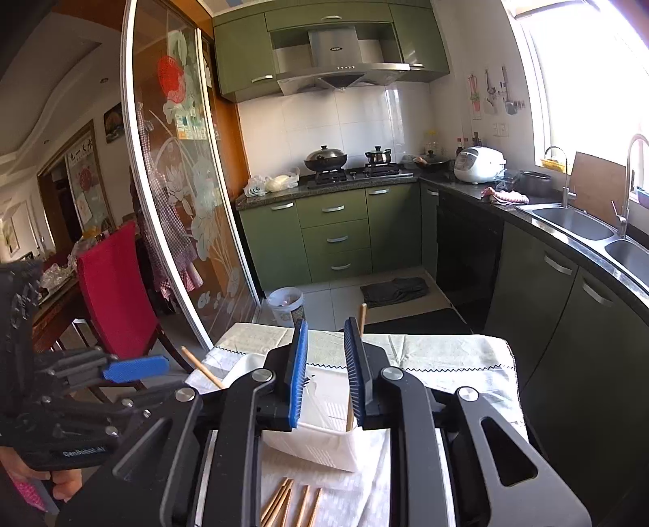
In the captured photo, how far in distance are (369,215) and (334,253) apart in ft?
1.222

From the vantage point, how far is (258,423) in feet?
0.209

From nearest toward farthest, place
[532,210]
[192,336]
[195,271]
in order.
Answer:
[532,210] → [195,271] → [192,336]

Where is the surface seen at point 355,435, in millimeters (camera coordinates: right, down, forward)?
(27, 139, 172)

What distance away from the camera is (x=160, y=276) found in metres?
1.090

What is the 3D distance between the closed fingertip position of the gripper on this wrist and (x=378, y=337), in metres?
0.363

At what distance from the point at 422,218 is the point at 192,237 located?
146.6cm

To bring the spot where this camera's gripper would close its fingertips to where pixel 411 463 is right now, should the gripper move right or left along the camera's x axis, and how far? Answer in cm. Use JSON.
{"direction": "right", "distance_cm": 2.0}

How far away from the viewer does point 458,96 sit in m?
1.397

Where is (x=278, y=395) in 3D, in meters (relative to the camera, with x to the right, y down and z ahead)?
(-0.014, 0.041, 0.072)

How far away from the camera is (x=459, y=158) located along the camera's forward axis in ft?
4.048

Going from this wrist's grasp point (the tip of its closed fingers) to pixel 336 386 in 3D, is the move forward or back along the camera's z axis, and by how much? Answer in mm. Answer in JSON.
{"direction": "forward", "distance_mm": 92}

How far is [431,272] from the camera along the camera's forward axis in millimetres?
1703

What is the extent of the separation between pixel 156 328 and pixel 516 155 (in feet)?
7.731

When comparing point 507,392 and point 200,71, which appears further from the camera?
point 200,71

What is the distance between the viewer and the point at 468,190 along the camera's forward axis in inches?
41.89

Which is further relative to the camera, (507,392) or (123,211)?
(123,211)

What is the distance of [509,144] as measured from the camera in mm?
1116

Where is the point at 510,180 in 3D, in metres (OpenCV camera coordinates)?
(0.987, -0.459, 0.976)

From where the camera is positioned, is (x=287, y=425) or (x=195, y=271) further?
(x=195, y=271)

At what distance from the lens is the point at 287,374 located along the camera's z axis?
8.1cm

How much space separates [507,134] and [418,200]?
824 millimetres

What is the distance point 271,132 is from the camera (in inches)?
73.39

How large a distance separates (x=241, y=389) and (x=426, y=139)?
2386mm

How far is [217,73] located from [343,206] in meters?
1.417

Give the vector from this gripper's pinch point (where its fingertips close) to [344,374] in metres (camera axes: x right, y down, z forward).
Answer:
(0.019, 0.063, 0.088)

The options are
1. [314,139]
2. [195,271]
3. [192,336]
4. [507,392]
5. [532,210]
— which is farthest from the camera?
[314,139]
